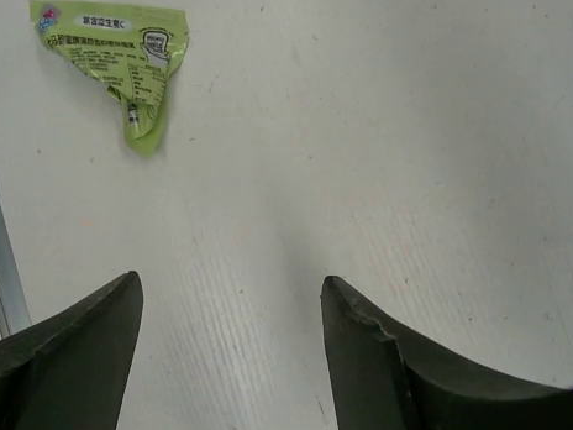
Sighting down the gripper, is the green packet within 3 cm of that line?
Answer: no
